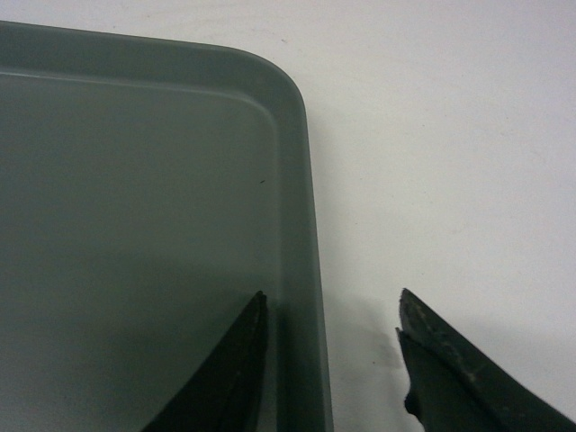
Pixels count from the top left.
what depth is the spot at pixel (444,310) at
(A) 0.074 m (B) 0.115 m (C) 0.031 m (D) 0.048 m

(B)

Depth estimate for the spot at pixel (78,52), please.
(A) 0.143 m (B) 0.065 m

(A)

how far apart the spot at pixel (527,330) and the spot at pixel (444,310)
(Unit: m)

0.028 m

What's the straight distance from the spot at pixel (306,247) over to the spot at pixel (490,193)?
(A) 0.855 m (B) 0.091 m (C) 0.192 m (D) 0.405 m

(B)

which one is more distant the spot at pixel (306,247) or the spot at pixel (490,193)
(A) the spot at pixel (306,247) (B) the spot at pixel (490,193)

(B)

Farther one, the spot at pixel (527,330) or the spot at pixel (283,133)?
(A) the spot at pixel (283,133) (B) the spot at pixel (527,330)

(A)

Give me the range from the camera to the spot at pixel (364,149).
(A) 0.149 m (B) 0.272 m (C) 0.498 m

(A)

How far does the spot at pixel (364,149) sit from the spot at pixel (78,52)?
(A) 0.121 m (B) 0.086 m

(A)

